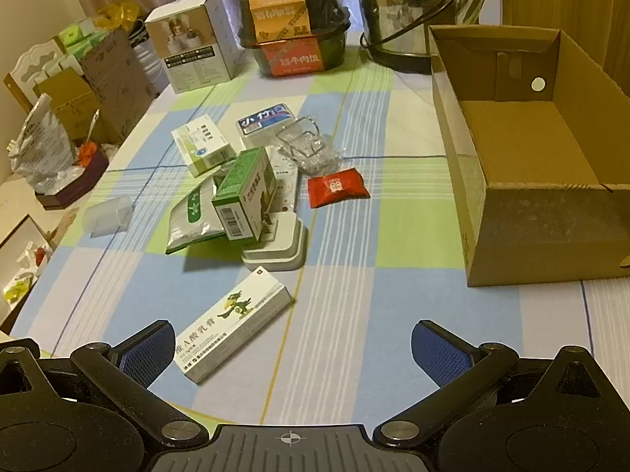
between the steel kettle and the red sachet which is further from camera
That's the steel kettle.
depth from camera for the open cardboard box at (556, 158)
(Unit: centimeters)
It's about 40 centimeters away.
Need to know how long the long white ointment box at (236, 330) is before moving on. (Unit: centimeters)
It's about 12 centimeters long.
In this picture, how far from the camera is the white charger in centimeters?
38 centimeters, roughly.
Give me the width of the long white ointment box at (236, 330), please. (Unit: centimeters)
My estimate is 5 centimeters.
